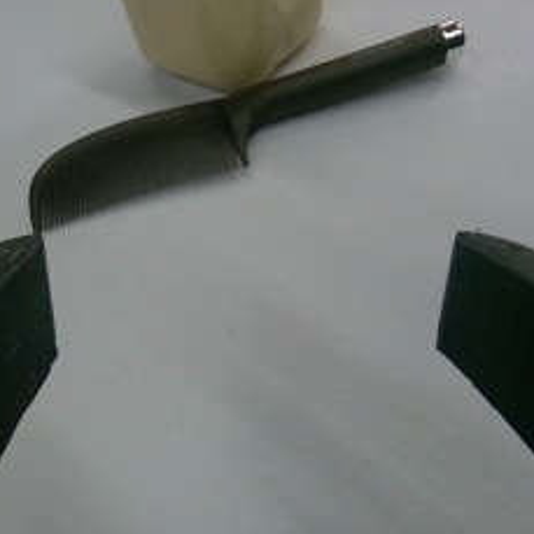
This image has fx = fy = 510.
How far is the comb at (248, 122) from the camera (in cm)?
24.3
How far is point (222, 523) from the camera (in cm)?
15.2
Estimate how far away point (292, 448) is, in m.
0.16
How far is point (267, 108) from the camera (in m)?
0.24
